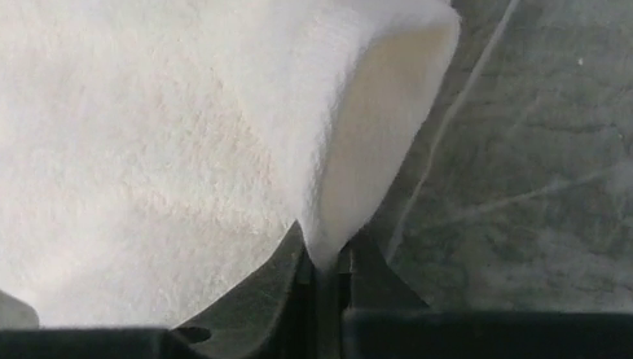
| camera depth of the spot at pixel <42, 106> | 20.6 centimeters |
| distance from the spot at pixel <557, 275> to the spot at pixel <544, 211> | 1.5 centimeters |
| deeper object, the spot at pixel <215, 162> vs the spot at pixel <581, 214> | the spot at pixel <215, 162> |
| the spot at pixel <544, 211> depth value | 12.5 centimeters |
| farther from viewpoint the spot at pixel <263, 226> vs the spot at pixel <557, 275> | the spot at pixel <263, 226> |
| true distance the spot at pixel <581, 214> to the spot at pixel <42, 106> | 18.1 centimeters |
